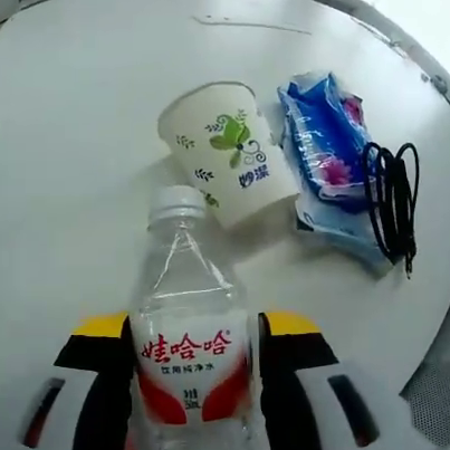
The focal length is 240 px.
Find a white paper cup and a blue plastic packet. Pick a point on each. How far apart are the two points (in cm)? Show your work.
White paper cup: pixel (229, 153), depth ≈ 11.9 cm
Blue plastic packet: pixel (324, 153), depth ≈ 17.6 cm
Difference across the image ≈ 9.4 cm
Depth difference = 17.6 - 11.9 = 5.7 cm
Total distance = √(difference across the image² + depth difference²) = √(9.4² + 5.7²) = 11.0 cm
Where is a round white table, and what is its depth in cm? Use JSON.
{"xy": [56, 147], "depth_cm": 17.4}
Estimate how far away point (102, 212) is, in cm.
15.6
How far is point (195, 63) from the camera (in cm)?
24.7
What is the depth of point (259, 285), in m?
0.15
